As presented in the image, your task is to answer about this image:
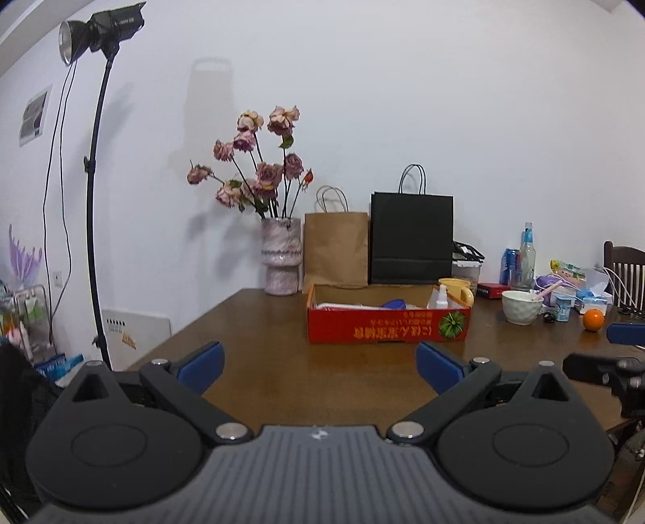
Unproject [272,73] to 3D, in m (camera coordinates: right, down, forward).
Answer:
(-0.180, -0.720, 0.933)

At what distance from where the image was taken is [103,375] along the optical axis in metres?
0.07

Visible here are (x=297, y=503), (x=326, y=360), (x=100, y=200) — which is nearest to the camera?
(x=297, y=503)

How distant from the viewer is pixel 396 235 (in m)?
0.88

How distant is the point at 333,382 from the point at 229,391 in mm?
150

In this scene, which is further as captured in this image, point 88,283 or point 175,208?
point 88,283

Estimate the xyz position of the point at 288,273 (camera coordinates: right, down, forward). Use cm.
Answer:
(-10.0, 1.5, 93.4)

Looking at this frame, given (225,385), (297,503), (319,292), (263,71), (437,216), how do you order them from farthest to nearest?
(263,71) > (437,216) > (319,292) > (225,385) > (297,503)

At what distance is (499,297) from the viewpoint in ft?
2.86

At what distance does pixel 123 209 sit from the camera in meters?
1.06

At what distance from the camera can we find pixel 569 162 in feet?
2.82

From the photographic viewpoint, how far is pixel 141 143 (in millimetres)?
1014

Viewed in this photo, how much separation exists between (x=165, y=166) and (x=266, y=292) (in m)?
0.65

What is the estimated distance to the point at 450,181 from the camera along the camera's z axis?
93.8cm

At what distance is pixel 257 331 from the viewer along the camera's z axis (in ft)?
2.02

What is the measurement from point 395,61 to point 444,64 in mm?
193

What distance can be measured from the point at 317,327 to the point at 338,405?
20.7 cm

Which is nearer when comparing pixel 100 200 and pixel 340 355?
pixel 340 355

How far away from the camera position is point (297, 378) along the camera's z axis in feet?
1.42

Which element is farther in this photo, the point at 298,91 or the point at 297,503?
the point at 298,91

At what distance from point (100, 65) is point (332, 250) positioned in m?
1.55

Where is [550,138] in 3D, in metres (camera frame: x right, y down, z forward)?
(0.916, -0.519, 0.857)

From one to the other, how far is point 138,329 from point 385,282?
1047mm
